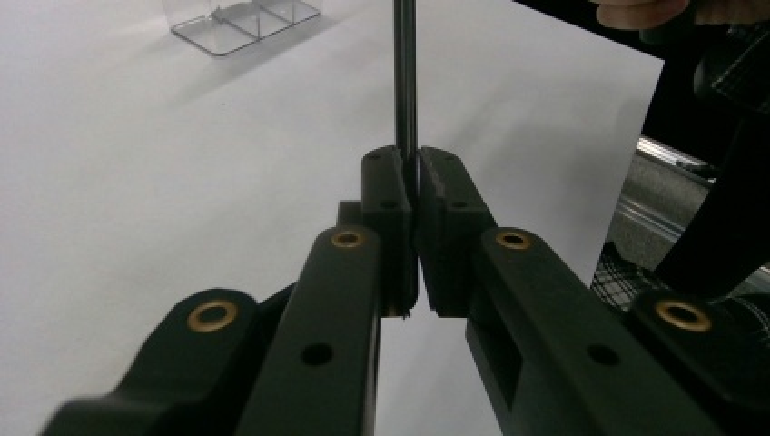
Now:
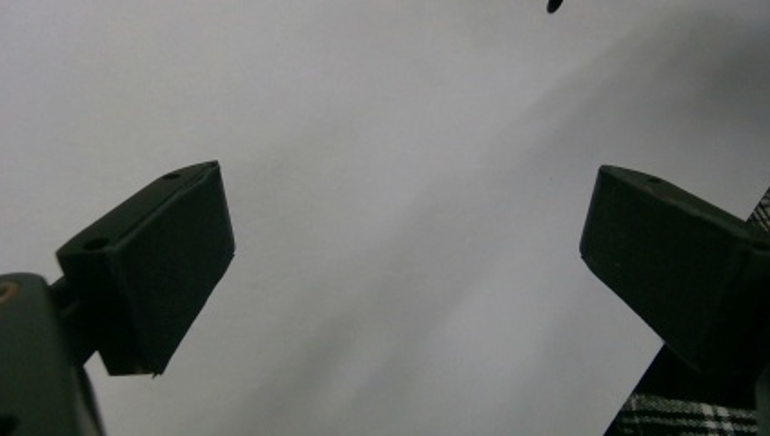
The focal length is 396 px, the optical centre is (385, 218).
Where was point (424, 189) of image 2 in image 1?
hidden
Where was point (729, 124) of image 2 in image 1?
[552, 228]
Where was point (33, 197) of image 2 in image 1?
out of view
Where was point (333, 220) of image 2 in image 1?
hidden
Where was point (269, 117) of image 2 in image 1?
[78, 282]
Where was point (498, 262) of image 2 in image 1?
hidden
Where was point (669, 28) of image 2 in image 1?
[493, 143]
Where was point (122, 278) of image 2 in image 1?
on the gripper
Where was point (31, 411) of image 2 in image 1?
on the gripper
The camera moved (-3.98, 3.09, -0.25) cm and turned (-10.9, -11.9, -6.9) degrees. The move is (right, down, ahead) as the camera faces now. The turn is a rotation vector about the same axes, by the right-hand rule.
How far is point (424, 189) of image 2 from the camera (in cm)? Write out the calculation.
Match in image 1: hidden, so can't triangulate
Depth ≈ 19.2 cm
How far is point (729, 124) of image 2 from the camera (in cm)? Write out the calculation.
Match in image 1: (552, 228)
Lens distortion: small
Corrected for the turn = (552, 228) rotated by (10.9, 11.9, 6.9) degrees = (664, 177)
Shift in x = 664 − 729 = -65 px
Pixels from centre = 664 − 385 = 279 px
Depth = (focal length × move right − pixels from centre × move ahead) ÷ shift = (396 × (-3.98) − 279 × (-0.25)) ÷ (-65) = (-1576.08 − (-69.75)) ÷ (-65) = -1506.33 ÷ (-65) = 23.2 cm
